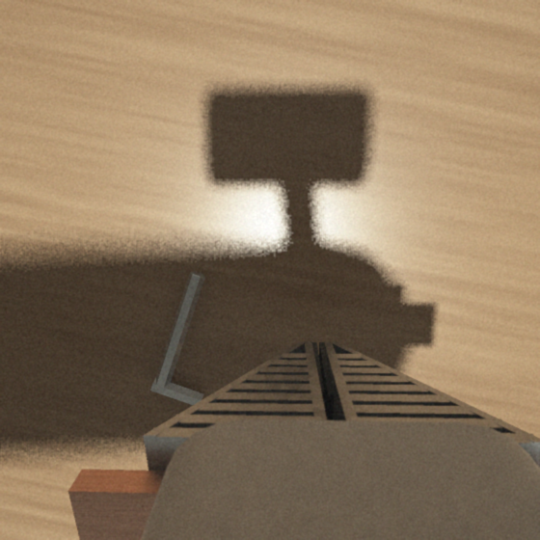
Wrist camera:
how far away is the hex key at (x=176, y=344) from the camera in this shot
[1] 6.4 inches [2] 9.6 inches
[1] 6.4 inches
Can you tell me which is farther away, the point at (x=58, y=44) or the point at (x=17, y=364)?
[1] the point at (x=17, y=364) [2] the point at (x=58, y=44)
[1] the point at (x=17, y=364)
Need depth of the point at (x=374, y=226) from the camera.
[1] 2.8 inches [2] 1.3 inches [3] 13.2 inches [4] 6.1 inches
[4] 6.1 inches
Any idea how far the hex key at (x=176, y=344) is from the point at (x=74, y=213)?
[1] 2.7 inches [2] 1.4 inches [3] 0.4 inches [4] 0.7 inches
[1] 2.7 inches
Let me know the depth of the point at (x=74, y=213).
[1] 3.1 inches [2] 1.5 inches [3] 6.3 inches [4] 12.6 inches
[3] 6.3 inches
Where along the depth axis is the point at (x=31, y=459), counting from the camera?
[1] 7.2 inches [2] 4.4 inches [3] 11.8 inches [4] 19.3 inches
[1] 7.2 inches
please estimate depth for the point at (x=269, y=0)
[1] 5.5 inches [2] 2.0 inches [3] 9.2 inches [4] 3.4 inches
[1] 5.5 inches
